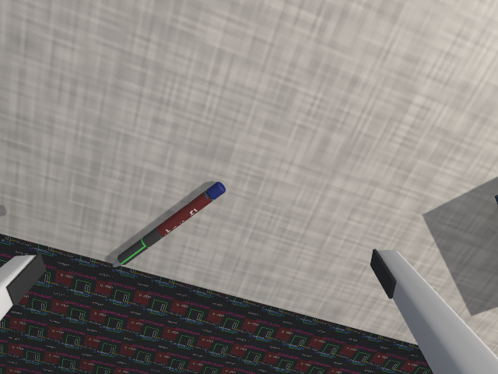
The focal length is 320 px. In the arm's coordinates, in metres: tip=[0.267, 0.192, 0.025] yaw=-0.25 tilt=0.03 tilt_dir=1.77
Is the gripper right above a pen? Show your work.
Pen: pixel (170, 224)
Where the gripper would land: (228, 149)
Offset right in the image ~ -0.041 m
Offset up in the image ~ -0.051 m
Image right, in the arm's axes = (cos(yaw), sin(yaw)) = (cos(-0.25), sin(-0.25)) = (0.969, -0.247)
Image up, in the arm's axes = (-sin(yaw), cos(yaw)) = (0.247, 0.969)
Move = offset right * image right + offset up * image up = -0.041 * (0.969, -0.247) + (-0.051) * (0.247, 0.969) = (-0.052, -0.039) m
Target = tip + move = (0.267, 0.192) + (-0.052, -0.039) = (0.215, 0.153) m
Length of the move = sqrt((-0.052)**2 + (-0.039)**2) = 0.065 m
Lined up (within 0.02 m)? 0.065 >= 0.02, so no
